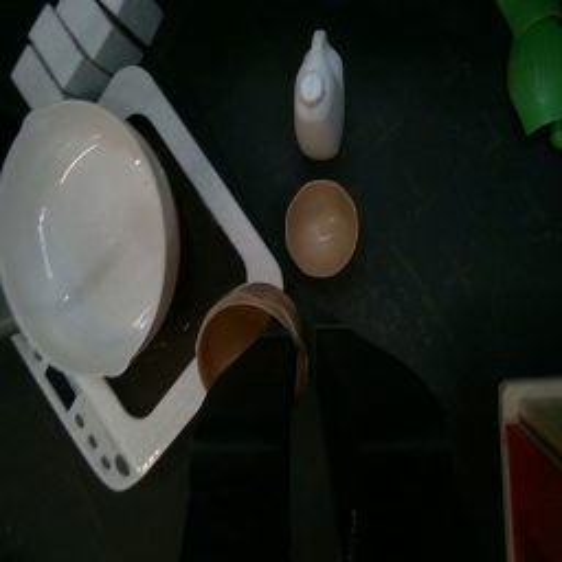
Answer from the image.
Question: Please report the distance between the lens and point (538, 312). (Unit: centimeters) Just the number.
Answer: 20.8

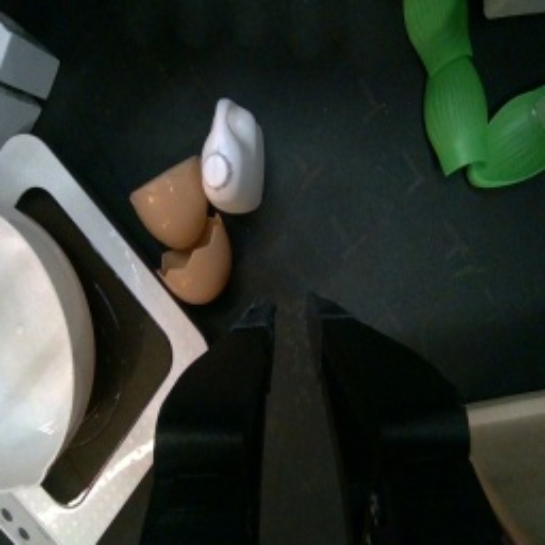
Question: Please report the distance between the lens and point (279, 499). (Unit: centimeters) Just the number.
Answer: 22.8

